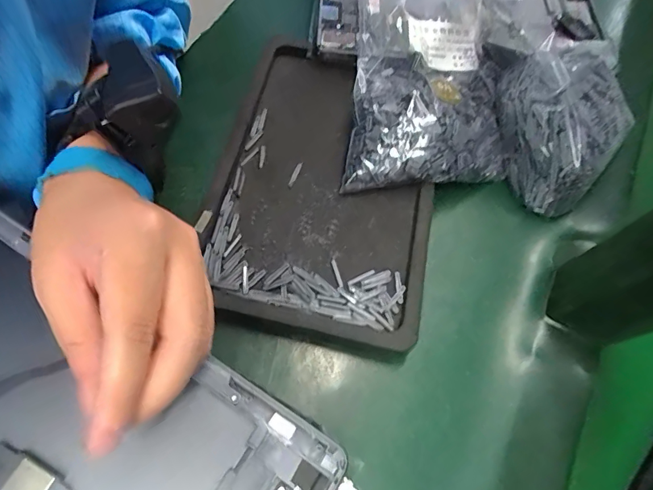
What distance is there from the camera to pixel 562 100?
31.4 centimetres

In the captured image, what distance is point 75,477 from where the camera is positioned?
17.9 centimetres

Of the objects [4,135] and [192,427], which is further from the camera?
[4,135]

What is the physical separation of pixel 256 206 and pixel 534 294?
8.00 inches

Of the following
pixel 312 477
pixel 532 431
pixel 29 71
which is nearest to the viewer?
pixel 312 477

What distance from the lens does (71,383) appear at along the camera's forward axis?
19.4 cm

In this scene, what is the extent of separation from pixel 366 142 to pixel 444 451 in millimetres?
204

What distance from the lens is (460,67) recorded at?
0.338 m

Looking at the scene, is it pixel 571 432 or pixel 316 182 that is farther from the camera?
pixel 316 182

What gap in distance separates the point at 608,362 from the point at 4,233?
360 mm

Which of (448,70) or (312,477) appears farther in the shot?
(448,70)

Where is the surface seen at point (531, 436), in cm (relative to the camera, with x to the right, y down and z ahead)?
(11.9, 11.2, 26.3)

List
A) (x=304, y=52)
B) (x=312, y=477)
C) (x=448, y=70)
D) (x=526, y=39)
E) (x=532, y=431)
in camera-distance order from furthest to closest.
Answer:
1. (x=304, y=52)
2. (x=448, y=70)
3. (x=526, y=39)
4. (x=532, y=431)
5. (x=312, y=477)

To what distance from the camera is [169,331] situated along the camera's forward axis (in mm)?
161

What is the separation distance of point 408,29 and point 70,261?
0.891 ft

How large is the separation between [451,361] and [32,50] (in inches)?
11.69

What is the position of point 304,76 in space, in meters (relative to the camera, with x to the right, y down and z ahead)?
(-0.018, -0.139, 0.360)

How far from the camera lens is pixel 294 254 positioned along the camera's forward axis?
0.297 metres

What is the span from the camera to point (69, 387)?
0.193m

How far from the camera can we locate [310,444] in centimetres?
19.2

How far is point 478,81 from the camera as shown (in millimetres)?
334

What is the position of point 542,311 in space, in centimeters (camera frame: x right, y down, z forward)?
(14.4, 4.4, 30.3)

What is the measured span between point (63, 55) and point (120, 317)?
0.185m
